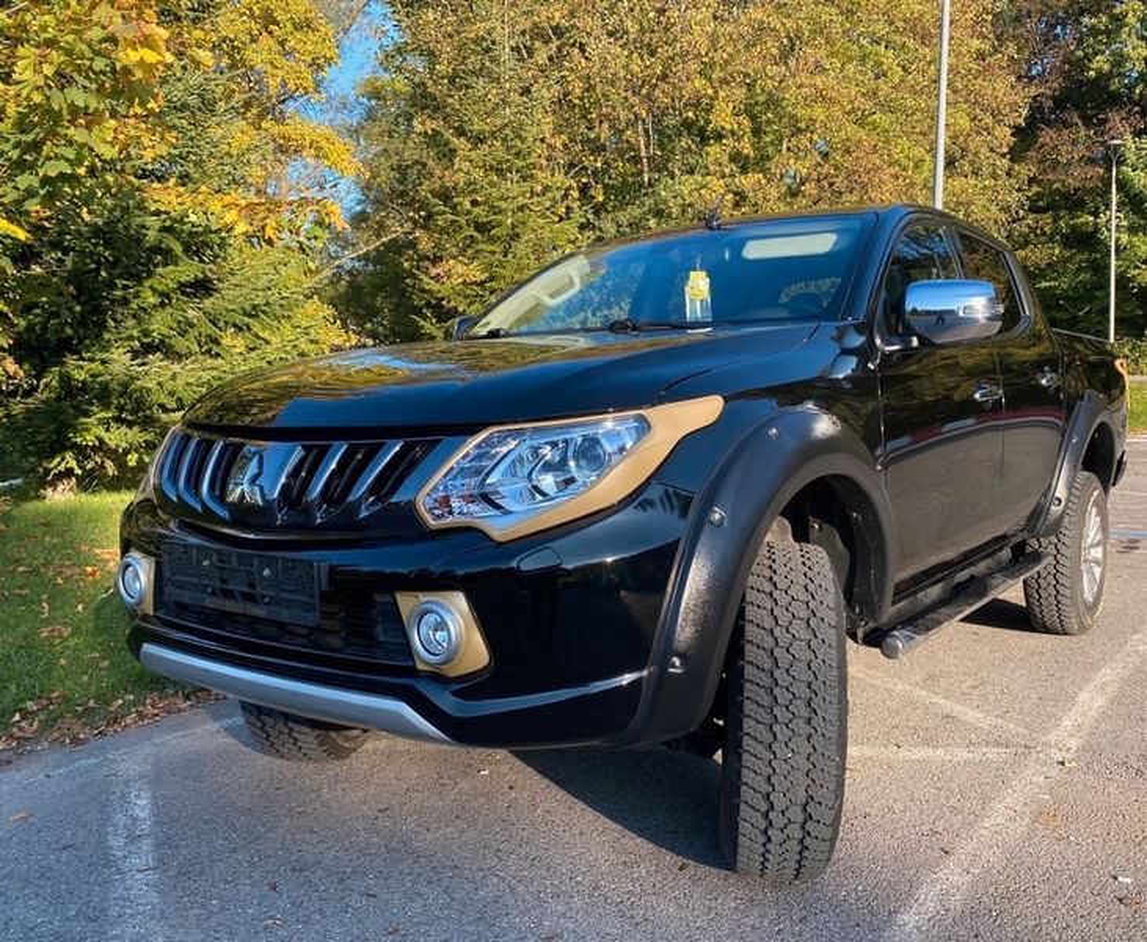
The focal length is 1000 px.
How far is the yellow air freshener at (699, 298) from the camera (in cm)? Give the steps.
Endpoints: (696, 268), (699, 322)
Physical size ≈ 18.4 cm
Apparent size = √((699 - 696)² + (322 - 268)²) = 54 px
Distance from the camera = focal length × physical size / apparent size = 1000 × 18.4 / 54 = 340.7 cm
